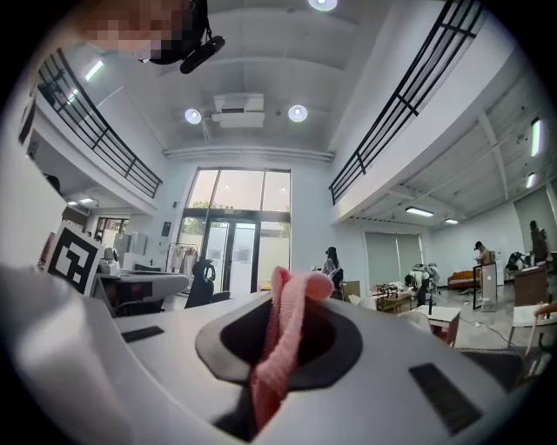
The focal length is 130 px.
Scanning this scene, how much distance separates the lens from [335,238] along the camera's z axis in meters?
3.733

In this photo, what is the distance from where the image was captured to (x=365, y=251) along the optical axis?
3684 millimetres

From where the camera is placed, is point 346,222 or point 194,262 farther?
point 346,222

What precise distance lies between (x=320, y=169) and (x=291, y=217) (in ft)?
7.136

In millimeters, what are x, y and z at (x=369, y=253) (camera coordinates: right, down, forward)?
(2844, 861, 3756)

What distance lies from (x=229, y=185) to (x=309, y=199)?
2739 mm

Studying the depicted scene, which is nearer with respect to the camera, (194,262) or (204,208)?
(194,262)

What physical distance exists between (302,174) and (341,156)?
1.411 m

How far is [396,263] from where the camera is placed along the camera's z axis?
3752 millimetres

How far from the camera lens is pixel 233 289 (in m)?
3.334

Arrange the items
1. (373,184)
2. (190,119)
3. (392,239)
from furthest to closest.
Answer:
(392,239), (190,119), (373,184)

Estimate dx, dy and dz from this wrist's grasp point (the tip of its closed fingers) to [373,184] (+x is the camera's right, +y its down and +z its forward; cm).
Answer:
(166.1, -80.9, 191.2)

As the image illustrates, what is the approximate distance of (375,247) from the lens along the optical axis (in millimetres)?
3839

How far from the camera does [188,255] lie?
3015mm

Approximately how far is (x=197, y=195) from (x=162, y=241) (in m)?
1.898

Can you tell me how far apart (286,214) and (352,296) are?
3.022 meters

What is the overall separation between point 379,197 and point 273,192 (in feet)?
10.150

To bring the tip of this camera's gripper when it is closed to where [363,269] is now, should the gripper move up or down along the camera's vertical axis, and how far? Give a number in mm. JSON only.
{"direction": "down", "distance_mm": 1264}

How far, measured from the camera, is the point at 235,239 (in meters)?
3.736

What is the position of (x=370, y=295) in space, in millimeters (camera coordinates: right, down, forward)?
(2723, 2098, 3319)

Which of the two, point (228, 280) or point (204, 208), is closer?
point (228, 280)

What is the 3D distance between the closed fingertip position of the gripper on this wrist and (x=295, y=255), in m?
3.535

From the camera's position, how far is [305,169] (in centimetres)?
440.4

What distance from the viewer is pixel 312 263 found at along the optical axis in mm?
3481

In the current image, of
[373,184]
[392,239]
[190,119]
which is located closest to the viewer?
[373,184]

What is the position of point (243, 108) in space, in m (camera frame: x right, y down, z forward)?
(-0.968, -3.017, 2.603)

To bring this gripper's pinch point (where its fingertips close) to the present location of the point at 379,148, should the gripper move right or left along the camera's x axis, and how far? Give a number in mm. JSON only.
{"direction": "right", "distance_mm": 1920}
